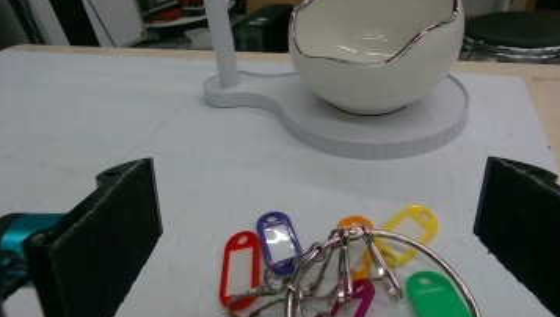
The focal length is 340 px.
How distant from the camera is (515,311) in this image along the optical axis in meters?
0.160

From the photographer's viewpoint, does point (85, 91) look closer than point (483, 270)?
No

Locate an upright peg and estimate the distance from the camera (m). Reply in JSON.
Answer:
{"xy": [215, 24], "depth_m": 0.323}

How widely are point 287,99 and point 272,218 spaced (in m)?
0.136

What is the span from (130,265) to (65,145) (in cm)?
30.0

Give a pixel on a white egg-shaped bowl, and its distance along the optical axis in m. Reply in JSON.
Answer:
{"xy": [378, 36], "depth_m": 0.316}

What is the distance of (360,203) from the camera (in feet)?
0.742

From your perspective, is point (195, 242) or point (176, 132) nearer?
point (195, 242)

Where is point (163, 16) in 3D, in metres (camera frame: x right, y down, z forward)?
(-0.923, -1.131, 2.704)

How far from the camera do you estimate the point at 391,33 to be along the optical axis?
31.3cm

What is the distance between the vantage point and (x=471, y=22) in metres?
1.045

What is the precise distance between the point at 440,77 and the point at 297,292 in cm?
18.8

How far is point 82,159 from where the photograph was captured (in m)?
0.298

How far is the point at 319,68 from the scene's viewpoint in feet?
0.818

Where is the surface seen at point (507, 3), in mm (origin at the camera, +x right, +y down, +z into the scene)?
(1183, -804, 1756)

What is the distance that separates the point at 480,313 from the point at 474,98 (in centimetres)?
22.2

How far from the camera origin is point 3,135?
34.8 centimetres

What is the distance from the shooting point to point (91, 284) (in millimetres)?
63

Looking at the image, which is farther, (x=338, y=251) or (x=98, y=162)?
(x=98, y=162)
